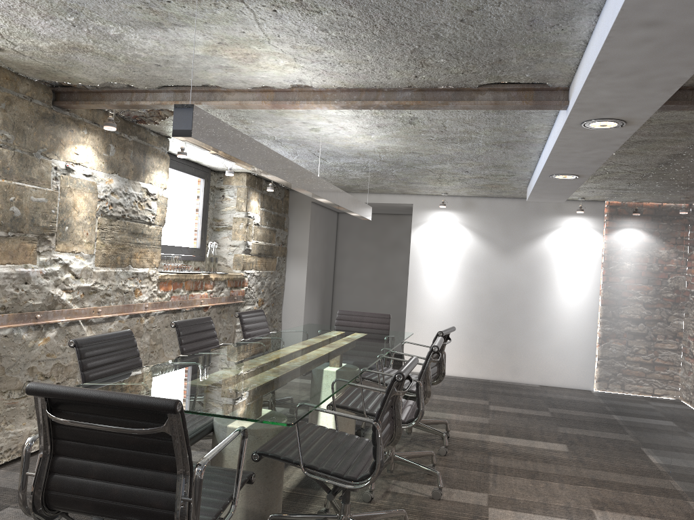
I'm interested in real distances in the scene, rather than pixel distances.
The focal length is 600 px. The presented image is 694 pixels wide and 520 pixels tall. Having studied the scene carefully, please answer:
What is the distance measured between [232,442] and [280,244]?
4883 mm

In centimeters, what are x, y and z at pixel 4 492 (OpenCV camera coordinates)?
(-169, 115, 296)

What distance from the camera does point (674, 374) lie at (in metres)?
3.94

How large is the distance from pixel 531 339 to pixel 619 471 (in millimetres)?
3078

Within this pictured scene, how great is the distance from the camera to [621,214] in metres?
5.88

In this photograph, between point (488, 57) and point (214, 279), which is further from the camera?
point (214, 279)

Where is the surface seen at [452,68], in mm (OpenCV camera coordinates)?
(478, -868, 2724)

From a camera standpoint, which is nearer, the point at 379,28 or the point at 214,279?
the point at 379,28

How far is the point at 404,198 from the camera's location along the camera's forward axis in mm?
7333

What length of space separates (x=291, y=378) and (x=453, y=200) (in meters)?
4.92

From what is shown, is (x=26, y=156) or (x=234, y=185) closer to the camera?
(x=26, y=156)

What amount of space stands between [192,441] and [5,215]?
66.6 inches

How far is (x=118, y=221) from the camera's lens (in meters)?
4.18

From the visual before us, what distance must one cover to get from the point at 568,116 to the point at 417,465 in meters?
2.00

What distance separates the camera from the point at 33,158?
3.39 m

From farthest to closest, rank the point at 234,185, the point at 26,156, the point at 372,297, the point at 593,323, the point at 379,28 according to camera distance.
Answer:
1. the point at 372,297
2. the point at 593,323
3. the point at 234,185
4. the point at 26,156
5. the point at 379,28

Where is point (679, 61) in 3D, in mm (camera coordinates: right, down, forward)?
(1159, -691, 2095)

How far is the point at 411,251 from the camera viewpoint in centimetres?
730

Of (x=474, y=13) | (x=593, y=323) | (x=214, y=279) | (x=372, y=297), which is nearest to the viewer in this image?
(x=474, y=13)

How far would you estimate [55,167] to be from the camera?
356 centimetres

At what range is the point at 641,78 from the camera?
229cm

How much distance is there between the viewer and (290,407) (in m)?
2.14

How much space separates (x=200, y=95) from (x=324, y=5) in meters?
1.41
